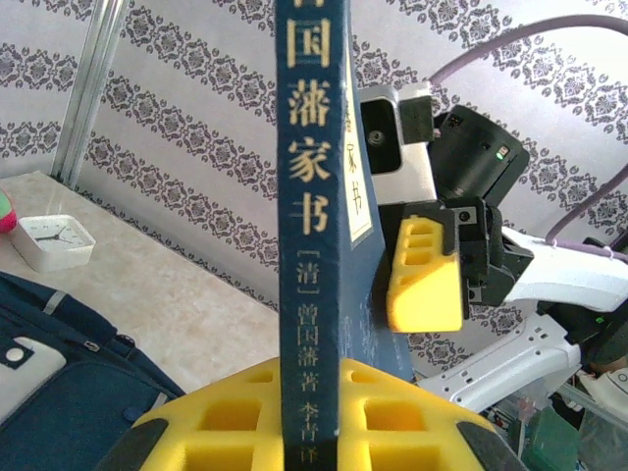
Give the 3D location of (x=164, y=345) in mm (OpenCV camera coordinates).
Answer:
(-209, 157, 562)

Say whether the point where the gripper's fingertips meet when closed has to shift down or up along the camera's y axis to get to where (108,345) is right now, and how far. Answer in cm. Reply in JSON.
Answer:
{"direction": "down", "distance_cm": 9.6}

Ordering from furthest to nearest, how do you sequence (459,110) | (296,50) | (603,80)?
(603,80), (459,110), (296,50)

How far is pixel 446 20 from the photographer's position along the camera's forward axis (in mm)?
604

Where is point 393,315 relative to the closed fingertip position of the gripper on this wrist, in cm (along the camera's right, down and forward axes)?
(3.2, -0.5, 5.2)

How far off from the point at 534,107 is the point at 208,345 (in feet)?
2.148

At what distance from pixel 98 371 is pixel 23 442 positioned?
9.1 centimetres

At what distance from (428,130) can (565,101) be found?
0.571 meters

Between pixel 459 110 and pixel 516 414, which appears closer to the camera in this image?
pixel 459 110

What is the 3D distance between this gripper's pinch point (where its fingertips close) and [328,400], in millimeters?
38

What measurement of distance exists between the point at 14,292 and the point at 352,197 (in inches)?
19.22

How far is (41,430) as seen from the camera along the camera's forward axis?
33.5 centimetres

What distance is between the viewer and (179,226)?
0.841 meters

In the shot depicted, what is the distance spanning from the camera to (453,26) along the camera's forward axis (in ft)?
1.983

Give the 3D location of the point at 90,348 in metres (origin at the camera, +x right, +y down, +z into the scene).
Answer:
(-0.247, 0.126, 0.437)

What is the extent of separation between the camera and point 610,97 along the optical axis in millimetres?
604

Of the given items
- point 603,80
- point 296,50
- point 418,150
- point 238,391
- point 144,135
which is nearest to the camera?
point 296,50

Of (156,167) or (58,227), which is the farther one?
(156,167)

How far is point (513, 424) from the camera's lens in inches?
32.87

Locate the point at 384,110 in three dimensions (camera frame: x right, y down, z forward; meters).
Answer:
(0.039, -0.066, 0.197)

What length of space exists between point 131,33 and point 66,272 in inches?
18.38

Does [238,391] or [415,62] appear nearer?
[238,391]

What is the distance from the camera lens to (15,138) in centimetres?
69.3

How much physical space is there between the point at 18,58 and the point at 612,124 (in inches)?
38.11

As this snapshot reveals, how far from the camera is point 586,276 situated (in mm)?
379

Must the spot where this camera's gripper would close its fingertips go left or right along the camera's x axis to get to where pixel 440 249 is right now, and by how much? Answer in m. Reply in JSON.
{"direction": "right", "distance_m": 0.056}

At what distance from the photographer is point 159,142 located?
789 millimetres
